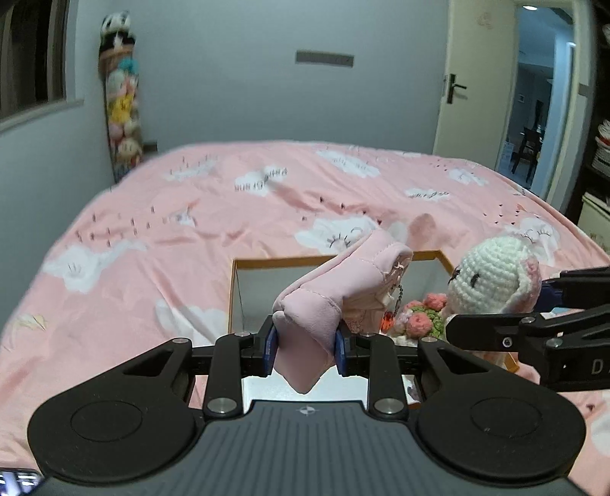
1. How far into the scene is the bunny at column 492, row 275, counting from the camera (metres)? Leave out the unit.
0.13
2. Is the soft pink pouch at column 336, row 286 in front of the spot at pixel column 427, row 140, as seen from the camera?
Yes
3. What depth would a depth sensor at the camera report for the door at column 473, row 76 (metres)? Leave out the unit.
1.72
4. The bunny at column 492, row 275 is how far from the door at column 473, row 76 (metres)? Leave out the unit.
2.53
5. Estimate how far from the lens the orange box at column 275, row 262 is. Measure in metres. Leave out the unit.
0.36
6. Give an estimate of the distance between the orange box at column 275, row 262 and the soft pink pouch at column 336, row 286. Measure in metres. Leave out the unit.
0.23
